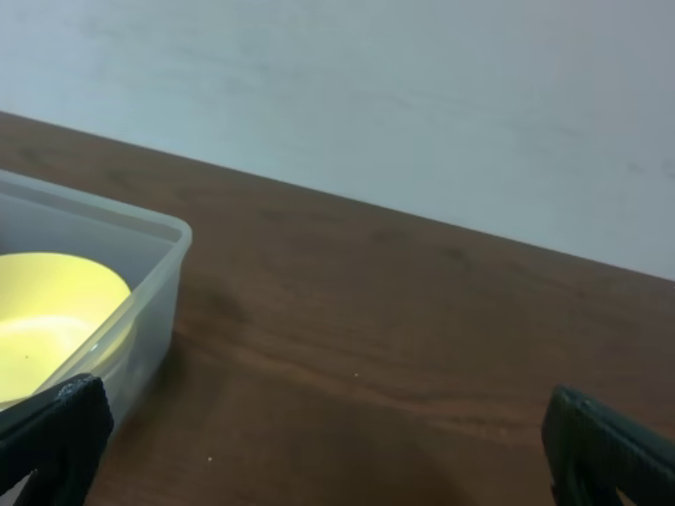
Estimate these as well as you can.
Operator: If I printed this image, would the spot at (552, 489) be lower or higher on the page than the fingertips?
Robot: lower
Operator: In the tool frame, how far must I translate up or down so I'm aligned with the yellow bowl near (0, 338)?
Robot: down 82 millimeters
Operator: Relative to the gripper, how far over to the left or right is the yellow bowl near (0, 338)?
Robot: left 183 millimeters
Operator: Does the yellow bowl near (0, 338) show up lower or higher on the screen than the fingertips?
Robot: higher
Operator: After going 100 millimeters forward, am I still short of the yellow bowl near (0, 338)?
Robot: yes
